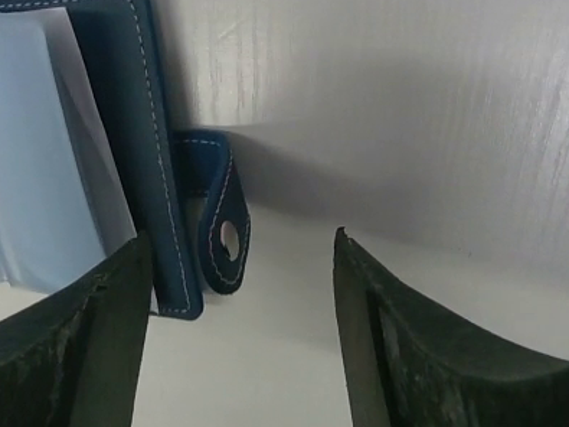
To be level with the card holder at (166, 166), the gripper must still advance 2 centimeters.
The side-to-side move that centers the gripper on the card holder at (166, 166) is 2 centimeters to the left.
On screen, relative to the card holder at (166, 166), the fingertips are lower.
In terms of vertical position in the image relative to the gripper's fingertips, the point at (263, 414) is further down.
